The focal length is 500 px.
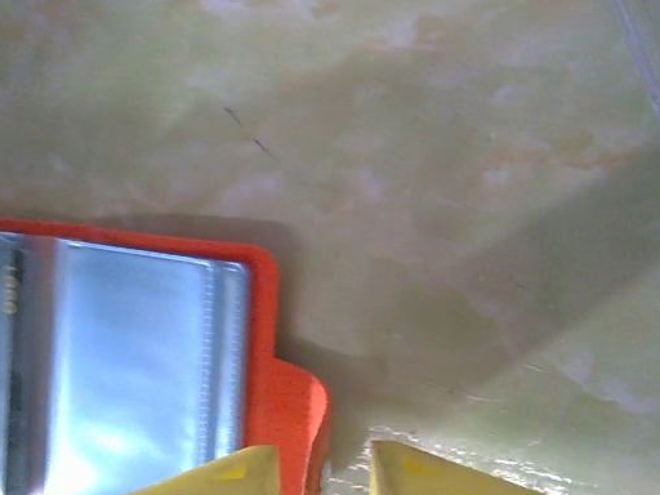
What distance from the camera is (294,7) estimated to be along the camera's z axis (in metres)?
0.141

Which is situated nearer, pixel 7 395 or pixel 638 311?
pixel 638 311

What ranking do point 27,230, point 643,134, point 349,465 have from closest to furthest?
point 643,134 < point 349,465 < point 27,230

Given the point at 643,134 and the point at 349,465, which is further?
the point at 349,465

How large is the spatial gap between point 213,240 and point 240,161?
0.080 feet

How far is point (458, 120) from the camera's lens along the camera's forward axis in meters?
0.130

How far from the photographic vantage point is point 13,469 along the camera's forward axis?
0.516ft

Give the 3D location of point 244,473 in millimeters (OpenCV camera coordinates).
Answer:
(-13, 35, 76)

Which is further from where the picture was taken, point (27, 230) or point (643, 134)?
point (27, 230)

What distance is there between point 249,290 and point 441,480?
7.7 centimetres

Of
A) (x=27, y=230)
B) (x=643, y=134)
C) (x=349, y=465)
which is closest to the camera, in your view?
(x=643, y=134)

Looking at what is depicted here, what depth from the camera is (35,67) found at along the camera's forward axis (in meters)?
0.165

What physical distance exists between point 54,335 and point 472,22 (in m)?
0.149

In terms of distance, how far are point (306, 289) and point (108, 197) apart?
2.82 inches

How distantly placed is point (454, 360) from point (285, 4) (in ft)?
0.352

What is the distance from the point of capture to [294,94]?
141 mm

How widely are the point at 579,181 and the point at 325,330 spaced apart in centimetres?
7.5

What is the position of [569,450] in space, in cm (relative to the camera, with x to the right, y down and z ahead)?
(6.0, 5.1, 12.4)

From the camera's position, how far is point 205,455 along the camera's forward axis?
136 millimetres

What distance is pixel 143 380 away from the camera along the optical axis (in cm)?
14.3

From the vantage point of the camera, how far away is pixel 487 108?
12.8cm

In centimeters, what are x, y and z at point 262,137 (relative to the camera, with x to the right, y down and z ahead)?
(-1.9, -3.1, 14.4)

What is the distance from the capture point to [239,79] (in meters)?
0.146
